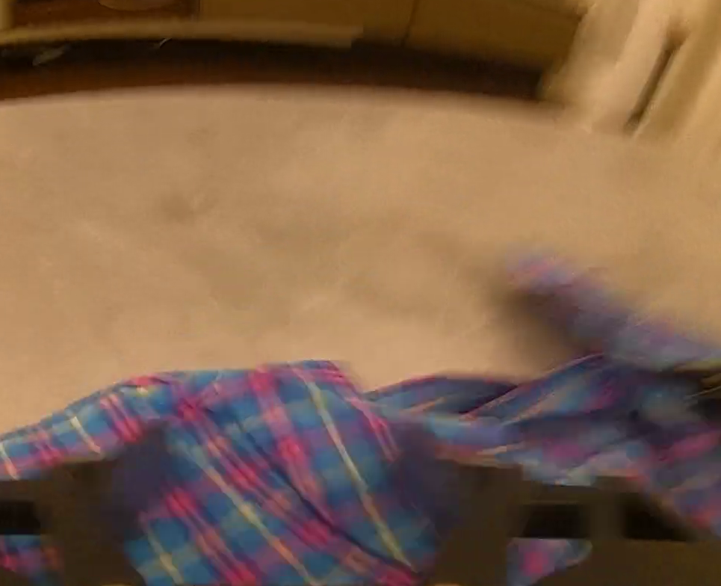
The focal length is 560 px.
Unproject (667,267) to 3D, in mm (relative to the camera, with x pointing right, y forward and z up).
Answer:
(226, 368, 20)

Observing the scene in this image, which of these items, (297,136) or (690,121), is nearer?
(297,136)

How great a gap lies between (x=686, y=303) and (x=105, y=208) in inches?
14.62

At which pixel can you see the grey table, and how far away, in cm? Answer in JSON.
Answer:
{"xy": [54, 263], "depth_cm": 24.1}

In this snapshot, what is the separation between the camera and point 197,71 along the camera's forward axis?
4.300ft

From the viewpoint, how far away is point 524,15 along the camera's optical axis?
1.41 m

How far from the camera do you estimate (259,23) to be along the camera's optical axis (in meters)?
1.24

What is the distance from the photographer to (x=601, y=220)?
383 mm

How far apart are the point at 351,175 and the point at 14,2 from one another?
120.1 cm

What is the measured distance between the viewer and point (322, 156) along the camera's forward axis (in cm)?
35.0

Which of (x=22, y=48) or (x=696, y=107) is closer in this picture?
(x=22, y=48)

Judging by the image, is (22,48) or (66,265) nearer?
(66,265)

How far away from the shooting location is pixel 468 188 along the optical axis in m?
0.36

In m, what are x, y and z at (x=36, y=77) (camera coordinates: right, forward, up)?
(-0.793, 1.169, 0.557)

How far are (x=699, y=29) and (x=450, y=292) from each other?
68.80 inches

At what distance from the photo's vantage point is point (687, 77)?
150.8 centimetres

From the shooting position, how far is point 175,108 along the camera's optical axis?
35.8cm

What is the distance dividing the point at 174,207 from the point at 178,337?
9.0cm
